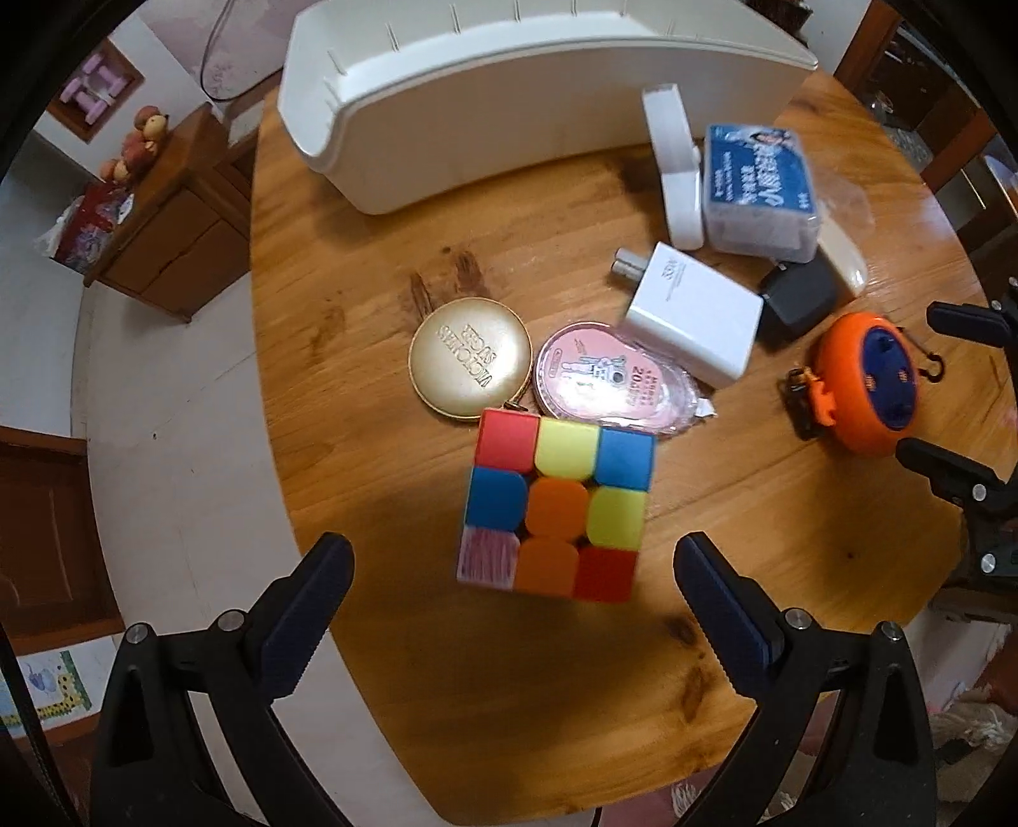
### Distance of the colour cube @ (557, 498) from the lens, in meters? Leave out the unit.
0.112

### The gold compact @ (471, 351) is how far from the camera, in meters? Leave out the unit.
0.157

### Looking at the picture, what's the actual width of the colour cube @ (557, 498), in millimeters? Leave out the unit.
53

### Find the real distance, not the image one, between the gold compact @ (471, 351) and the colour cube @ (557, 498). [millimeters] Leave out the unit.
74

